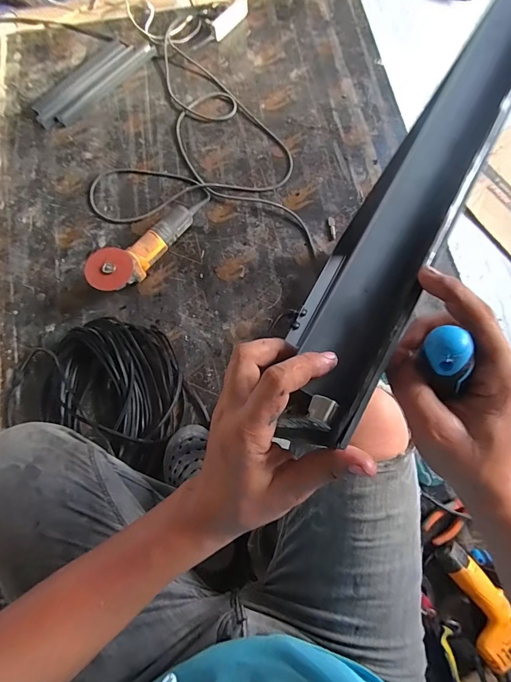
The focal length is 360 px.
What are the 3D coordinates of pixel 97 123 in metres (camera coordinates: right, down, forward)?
(-0.440, -0.605, 1.019)

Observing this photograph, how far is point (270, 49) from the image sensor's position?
1080 millimetres

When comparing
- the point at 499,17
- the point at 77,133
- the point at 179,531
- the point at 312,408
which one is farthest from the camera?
the point at 77,133

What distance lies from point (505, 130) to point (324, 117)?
1.611 feet

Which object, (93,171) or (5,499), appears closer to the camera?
(5,499)

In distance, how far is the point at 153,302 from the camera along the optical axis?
2.867 feet

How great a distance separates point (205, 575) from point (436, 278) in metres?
0.661

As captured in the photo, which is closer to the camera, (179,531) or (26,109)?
(179,531)

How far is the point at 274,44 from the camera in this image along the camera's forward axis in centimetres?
108.5

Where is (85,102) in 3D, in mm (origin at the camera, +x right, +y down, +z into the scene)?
(-483, -677, 1039)

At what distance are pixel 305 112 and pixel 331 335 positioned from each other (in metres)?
0.997

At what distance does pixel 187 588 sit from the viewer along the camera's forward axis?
1.393 feet

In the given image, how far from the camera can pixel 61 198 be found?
954mm

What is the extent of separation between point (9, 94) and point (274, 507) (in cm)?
135.9

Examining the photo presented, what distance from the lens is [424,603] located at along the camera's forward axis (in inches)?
25.80

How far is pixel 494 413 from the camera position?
0.210m

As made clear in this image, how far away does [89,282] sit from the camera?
2.578 feet

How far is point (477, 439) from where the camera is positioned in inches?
8.38

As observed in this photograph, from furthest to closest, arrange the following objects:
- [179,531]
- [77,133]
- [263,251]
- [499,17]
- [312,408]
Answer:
1. [77,133]
2. [263,251]
3. [499,17]
4. [179,531]
5. [312,408]

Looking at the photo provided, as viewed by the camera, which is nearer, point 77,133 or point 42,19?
point 77,133

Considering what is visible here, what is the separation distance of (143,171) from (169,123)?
167 mm

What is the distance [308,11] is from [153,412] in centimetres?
126.7

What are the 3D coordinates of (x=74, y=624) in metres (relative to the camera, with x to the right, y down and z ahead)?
(-0.124, 0.195, 0.246)
